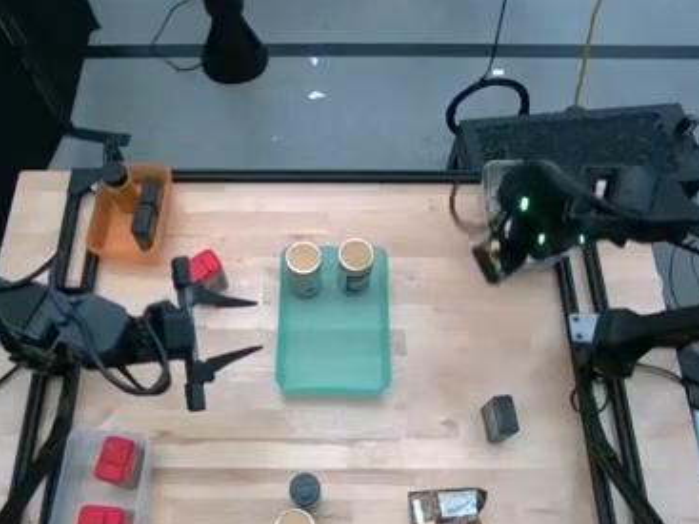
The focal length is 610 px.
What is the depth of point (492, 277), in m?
0.78
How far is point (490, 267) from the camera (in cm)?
77.6
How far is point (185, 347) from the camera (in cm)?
64.9
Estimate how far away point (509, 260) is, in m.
0.78
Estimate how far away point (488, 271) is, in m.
0.78
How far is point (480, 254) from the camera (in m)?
0.78
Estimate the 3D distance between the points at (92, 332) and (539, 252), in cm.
54.9
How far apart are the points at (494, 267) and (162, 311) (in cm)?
41.4
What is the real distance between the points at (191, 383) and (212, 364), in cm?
3.2
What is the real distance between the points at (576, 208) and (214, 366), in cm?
44.6
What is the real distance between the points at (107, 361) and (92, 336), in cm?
8.6
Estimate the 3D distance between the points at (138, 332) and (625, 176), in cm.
56.3
